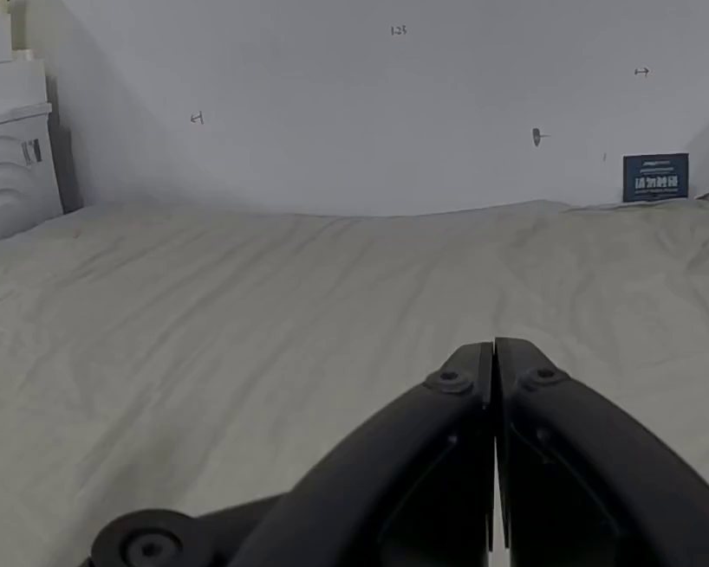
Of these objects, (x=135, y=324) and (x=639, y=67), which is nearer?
(x=135, y=324)

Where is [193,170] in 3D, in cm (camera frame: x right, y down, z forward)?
(-51.0, -31.8, 148.7)

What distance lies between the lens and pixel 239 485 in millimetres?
500

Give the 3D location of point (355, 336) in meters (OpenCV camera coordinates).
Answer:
(0.000, 0.077, 0.732)

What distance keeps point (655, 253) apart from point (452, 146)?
0.594 meters

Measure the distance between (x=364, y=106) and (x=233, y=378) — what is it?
0.824m

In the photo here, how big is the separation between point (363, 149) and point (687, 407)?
3.339 feet

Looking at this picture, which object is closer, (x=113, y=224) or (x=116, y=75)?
(x=113, y=224)

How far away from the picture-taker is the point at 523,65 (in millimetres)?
1043

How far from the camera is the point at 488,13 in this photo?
1.016 m

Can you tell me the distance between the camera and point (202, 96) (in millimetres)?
1375

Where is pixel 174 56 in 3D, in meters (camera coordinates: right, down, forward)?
(-0.583, -0.631, 1.356)

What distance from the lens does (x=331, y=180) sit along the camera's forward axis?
1.339 meters

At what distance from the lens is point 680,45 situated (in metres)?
0.888

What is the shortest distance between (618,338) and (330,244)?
0.654 metres

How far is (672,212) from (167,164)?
57.14 inches

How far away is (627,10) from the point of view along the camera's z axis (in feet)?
2.946

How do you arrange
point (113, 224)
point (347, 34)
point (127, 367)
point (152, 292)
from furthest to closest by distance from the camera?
point (113, 224) → point (347, 34) → point (152, 292) → point (127, 367)

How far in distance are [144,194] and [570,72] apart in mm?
1385

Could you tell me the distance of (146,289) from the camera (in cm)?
94.4

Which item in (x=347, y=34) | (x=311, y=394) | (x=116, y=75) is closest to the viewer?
(x=311, y=394)

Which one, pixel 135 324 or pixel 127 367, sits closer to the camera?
pixel 127 367

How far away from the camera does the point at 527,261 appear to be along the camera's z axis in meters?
0.858
